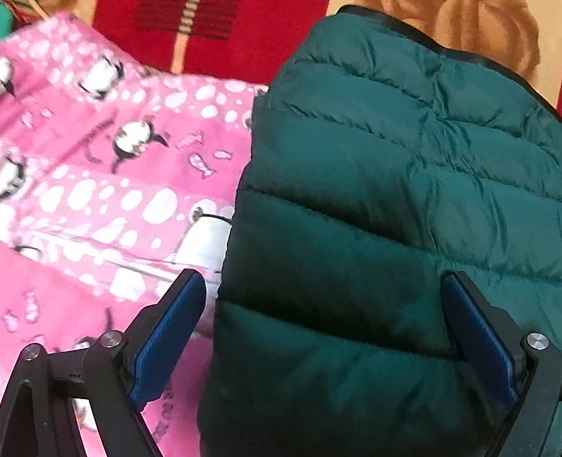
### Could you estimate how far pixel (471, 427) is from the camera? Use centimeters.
Estimated at 7.8 centimeters.

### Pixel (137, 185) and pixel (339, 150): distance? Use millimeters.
Straight line: 126 millimeters.

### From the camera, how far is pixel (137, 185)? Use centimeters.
Roughly 18.1 centimeters from the viewpoint.

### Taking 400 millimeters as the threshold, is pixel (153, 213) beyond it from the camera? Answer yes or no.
no

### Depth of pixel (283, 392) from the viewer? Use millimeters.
Depth: 88 millimeters.

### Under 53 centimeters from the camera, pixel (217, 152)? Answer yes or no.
yes

